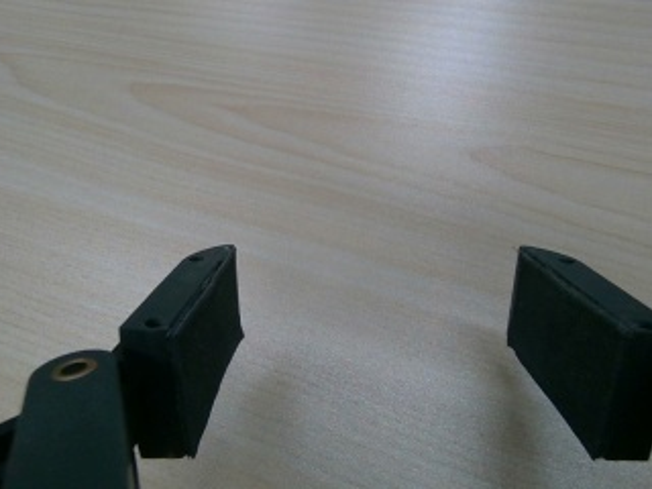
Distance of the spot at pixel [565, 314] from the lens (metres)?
Looks like 0.077 meters.
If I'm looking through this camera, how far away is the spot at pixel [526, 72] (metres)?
That's 0.175 meters.
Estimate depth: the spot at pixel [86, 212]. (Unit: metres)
Approximately 0.153 meters.
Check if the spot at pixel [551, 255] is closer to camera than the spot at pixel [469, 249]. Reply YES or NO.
YES
